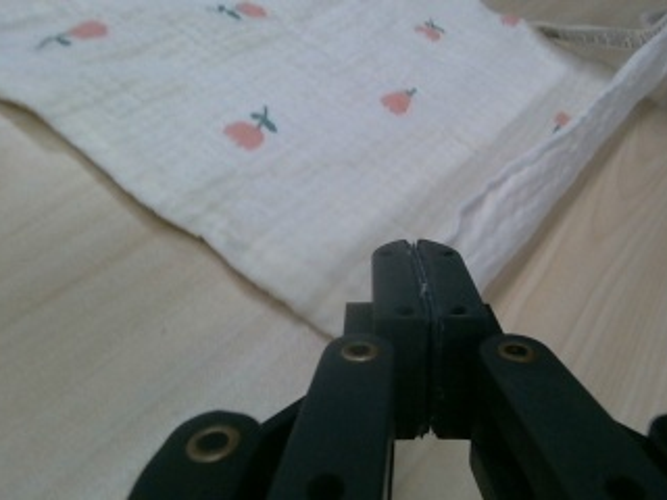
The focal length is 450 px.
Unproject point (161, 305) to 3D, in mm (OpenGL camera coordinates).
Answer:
(-51, -16, -138)

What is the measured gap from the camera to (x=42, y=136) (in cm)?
16.9

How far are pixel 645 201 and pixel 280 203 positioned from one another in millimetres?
174

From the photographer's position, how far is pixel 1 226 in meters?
0.145

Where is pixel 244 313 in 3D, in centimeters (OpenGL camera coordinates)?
(-2.7, -1.9, -14.1)

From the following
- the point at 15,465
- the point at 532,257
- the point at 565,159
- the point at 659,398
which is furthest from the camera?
the point at 565,159

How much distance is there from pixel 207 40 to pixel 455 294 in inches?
7.63

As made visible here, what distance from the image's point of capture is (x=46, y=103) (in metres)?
0.179

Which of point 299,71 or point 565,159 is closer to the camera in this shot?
point 565,159

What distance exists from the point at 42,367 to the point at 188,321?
0.121 ft

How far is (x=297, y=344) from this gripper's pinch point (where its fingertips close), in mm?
44

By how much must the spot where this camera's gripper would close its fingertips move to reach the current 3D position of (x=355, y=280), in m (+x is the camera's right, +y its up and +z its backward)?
(-0.011, -0.003, -0.042)

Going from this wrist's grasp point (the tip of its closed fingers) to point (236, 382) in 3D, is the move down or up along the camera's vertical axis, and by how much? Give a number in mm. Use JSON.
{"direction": "down", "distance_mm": 29}

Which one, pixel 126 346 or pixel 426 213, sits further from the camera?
pixel 426 213

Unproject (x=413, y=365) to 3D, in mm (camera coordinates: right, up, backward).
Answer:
(14, -20, -79)

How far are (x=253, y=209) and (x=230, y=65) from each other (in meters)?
0.088

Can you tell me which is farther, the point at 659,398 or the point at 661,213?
the point at 661,213

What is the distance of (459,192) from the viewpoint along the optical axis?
0.188 meters

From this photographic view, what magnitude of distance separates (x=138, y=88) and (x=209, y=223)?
0.078 meters

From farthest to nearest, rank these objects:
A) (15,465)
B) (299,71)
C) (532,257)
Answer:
(299,71) > (532,257) > (15,465)

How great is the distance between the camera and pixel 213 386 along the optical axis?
12.7cm

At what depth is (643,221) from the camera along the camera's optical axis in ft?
0.647

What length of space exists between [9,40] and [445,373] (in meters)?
0.222

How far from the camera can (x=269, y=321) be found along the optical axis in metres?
0.140

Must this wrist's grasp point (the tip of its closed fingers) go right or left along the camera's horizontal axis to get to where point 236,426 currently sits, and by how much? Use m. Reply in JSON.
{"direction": "left", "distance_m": 0.031}

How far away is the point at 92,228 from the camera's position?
0.493 feet

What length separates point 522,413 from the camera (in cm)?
5.6
